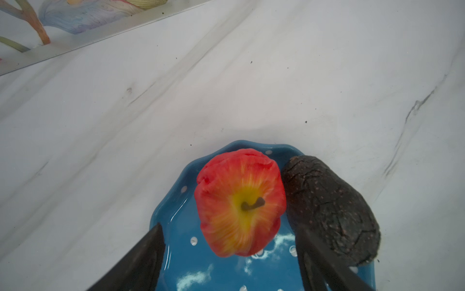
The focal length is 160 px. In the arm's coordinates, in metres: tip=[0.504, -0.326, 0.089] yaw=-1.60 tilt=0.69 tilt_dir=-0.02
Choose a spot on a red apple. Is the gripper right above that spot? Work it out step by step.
Red apple: at (239, 201)
Spot straight below the gripper: (230, 233)
Error right in the picture ≈ 0.006 m
Error up in the picture ≈ 0.017 m
Picture right, in the arm's axes = (cos(yaw), sin(yaw)) = (cos(-1.60), sin(-1.60)) = (-0.029, -1.000)
Picture up, in the arm's axes = (-sin(yaw), cos(yaw)) = (1.000, -0.029)
Move = error right · picture right + error up · picture up = 0.006 · (-0.029, -1.000) + 0.017 · (1.000, -0.029) = (0.017, -0.006) m
Target = tip + move = (0.504, -0.326) + (0.017, -0.006) = (0.521, -0.332) m
Distance to move = √(0.017² + (-0.006)²) = 0.018 m
Lined up (within 0.02 m)? 0.018 < 0.02, so yes
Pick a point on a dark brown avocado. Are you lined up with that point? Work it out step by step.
Dark brown avocado: at (332, 208)
Spot straight below the gripper: (230, 233)
Error right in the picture ≈ 0.066 m
Error up in the picture ≈ 0.011 m
Picture right, in the arm's axes = (cos(yaw), sin(yaw)) = (cos(-1.60), sin(-1.60)) = (-0.029, -1.000)
Picture up, in the arm's axes = (-sin(yaw), cos(yaw)) = (1.000, -0.029)
Move = error right · picture right + error up · picture up = 0.066 · (-0.029, -1.000) + 0.011 · (1.000, -0.029) = (0.009, -0.066) m
Target = tip + move = (0.504, -0.326) + (0.009, -0.066) = (0.513, -0.392) m
Distance to move = √(0.009² + (-0.066)²) = 0.067 m
Lined up (within 0.02 m)? 0.067 ≥ 0.02, so no
